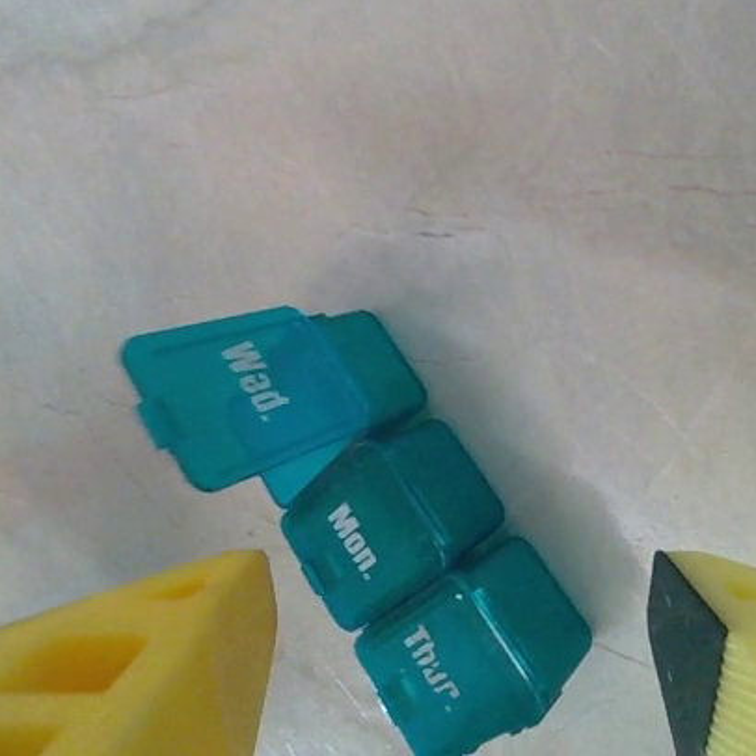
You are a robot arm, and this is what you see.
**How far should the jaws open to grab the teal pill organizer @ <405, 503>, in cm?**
2.8 centimetres

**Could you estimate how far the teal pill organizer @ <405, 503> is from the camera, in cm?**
13.5 centimetres

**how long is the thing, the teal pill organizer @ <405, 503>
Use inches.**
1.7 inches

